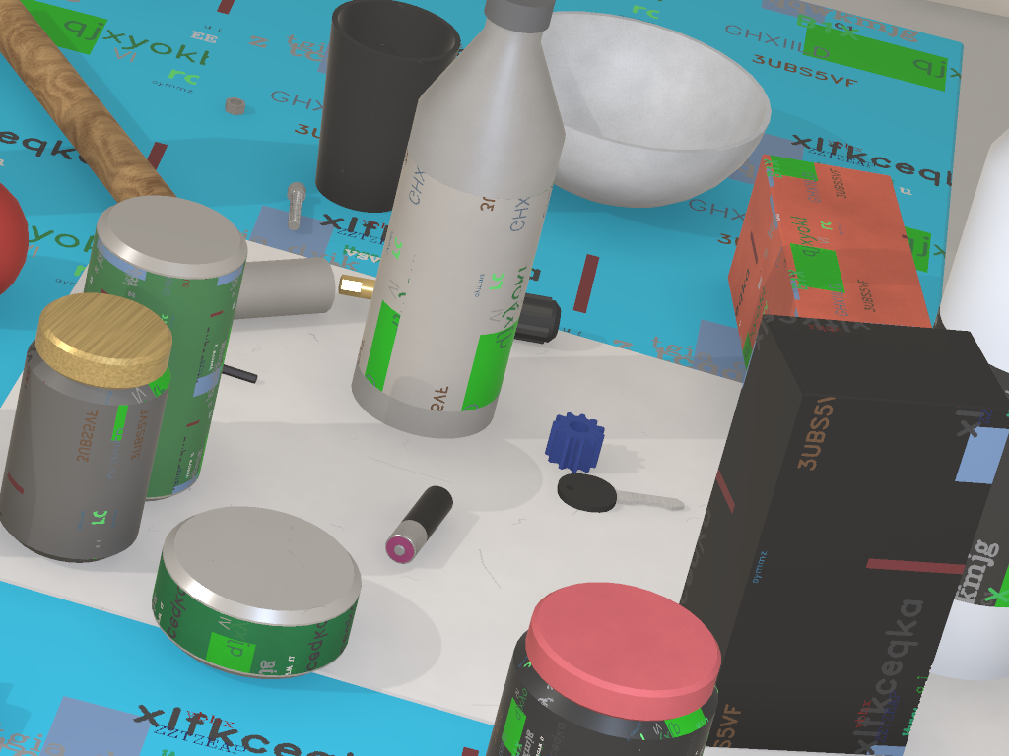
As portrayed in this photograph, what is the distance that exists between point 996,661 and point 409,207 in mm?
333

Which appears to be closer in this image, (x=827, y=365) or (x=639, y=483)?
(x=827, y=365)

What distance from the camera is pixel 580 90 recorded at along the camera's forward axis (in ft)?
7.446

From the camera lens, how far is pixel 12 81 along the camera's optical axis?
2.178m

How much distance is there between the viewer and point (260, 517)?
1808 mm

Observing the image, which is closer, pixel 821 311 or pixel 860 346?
pixel 860 346

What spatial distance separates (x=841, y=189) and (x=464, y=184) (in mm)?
282

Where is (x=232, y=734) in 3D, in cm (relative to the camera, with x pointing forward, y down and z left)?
(173.2, 14.6, 11.1)

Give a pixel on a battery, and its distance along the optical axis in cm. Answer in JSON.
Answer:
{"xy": [419, 525], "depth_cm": 187.1}

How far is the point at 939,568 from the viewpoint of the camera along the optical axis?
1770 mm

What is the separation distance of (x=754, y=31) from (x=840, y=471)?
0.738m

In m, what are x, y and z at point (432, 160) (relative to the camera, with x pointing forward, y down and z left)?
(1.901, -0.097, 0.032)

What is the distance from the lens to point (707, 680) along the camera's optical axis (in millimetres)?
1659

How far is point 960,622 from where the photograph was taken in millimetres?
1871

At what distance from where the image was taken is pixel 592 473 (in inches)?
77.47

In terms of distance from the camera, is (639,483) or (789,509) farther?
(639,483)

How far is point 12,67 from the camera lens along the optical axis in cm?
217.7

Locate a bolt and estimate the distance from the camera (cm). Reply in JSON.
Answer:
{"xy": [296, 201], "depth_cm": 211.9}

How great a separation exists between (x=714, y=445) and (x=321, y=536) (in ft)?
0.908
